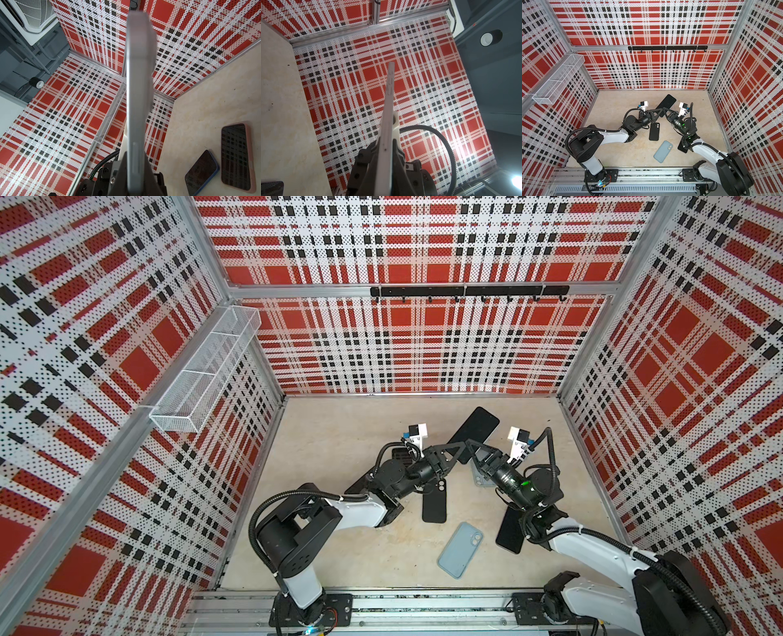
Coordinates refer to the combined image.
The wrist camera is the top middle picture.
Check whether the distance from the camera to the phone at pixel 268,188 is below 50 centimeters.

Yes

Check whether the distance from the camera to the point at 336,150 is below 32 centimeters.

No

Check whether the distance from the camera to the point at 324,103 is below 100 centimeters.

Yes

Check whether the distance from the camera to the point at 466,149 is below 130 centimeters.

Yes

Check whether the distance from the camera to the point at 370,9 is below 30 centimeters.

No

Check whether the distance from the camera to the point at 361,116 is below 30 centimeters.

No

